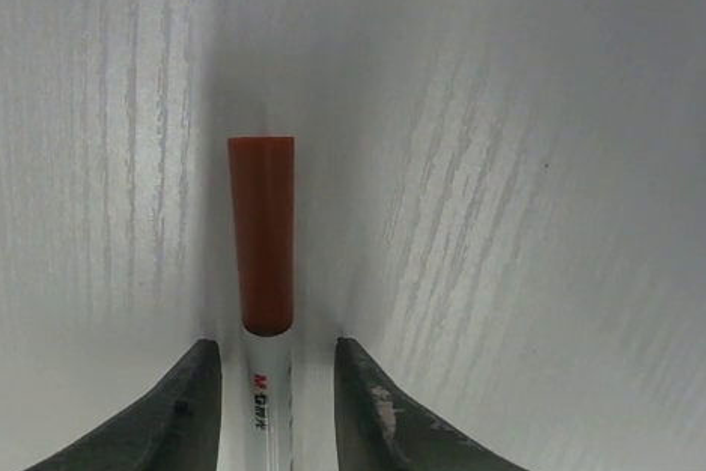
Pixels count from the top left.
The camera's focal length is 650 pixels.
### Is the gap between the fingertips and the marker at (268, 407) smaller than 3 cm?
yes

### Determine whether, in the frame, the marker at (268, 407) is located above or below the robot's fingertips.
below

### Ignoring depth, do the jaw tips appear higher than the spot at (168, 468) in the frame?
yes

